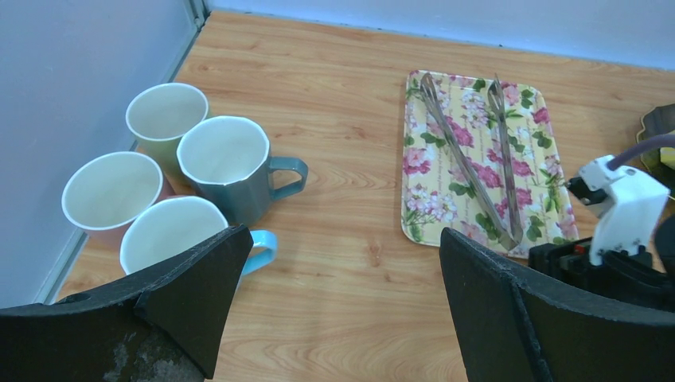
Query: Is the floral tray @ column 439, row 203 less than 73 centimeters from the gripper's fingertips?
Result: yes
